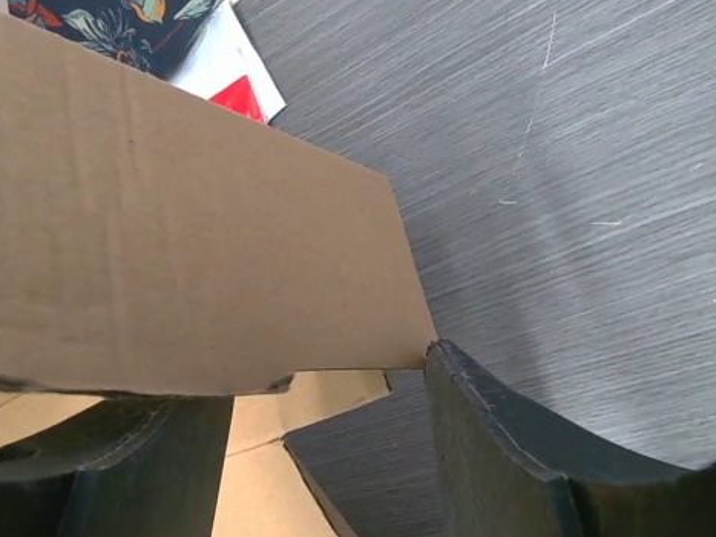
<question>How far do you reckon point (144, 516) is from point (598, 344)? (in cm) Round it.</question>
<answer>23 centimetres.</answer>
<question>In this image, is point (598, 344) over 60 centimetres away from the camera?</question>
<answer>No.</answer>
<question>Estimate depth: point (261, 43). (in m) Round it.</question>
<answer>0.39 metres.</answer>
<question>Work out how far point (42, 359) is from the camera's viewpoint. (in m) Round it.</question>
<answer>0.08 metres.</answer>
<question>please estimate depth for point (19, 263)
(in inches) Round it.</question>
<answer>3 inches.</answer>
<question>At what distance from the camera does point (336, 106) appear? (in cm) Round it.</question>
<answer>35 centimetres.</answer>
